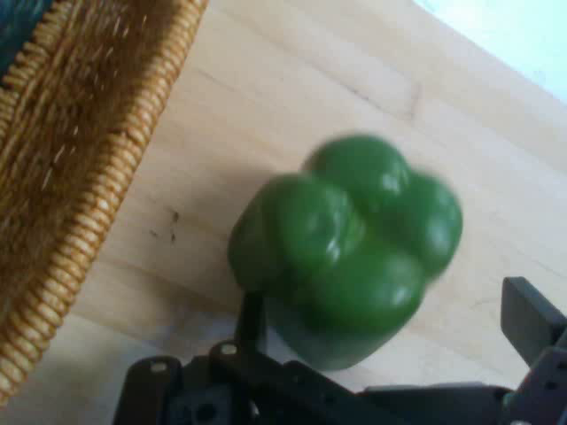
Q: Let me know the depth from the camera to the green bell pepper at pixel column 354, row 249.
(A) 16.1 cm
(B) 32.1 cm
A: A
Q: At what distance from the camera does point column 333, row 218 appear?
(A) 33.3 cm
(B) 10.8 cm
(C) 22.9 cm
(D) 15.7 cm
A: D
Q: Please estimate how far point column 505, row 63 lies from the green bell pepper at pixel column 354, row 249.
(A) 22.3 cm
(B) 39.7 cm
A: A
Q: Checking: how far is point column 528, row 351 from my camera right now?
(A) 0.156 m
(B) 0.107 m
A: A
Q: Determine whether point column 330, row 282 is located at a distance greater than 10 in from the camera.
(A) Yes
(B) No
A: B
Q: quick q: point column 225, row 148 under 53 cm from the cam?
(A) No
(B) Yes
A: B
